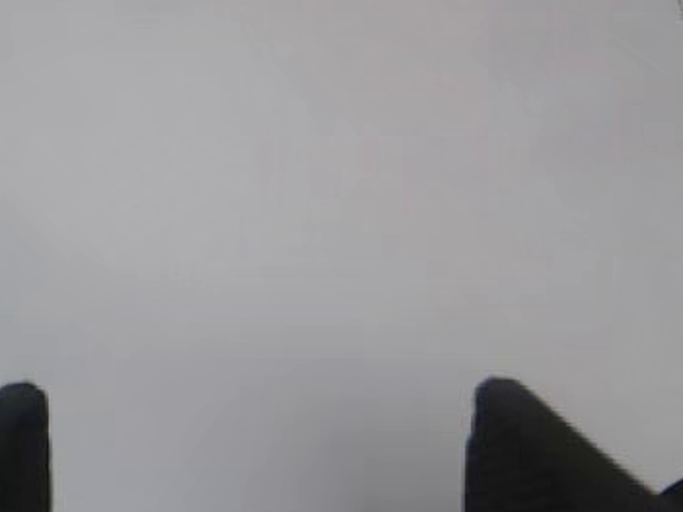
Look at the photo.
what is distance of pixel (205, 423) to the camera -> 38.2 centimetres
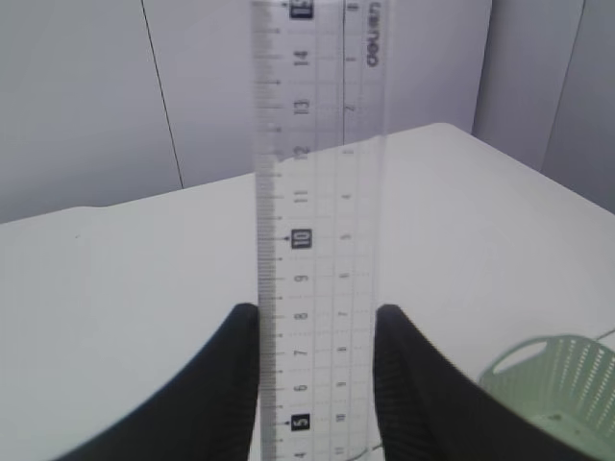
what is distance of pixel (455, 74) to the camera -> 115.2 centimetres
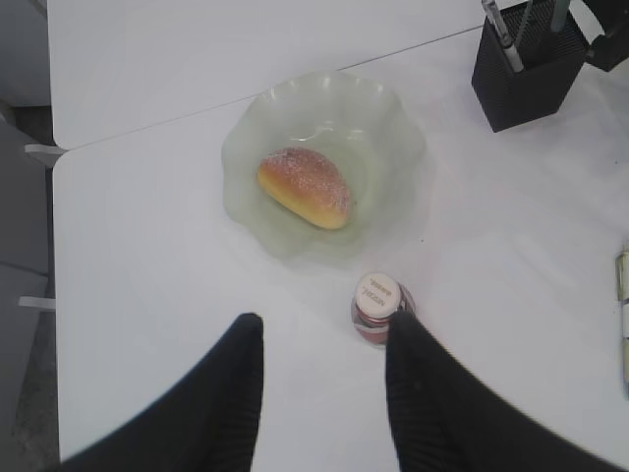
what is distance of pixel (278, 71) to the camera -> 62.2 centimetres
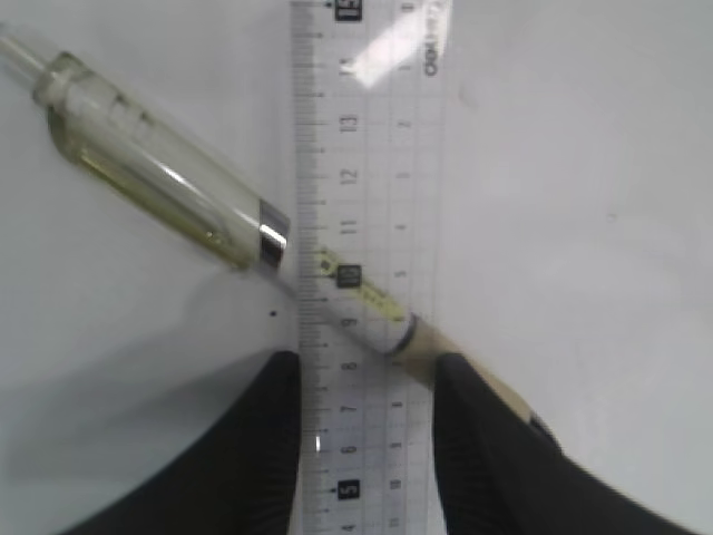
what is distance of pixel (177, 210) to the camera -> 10.8 centimetres
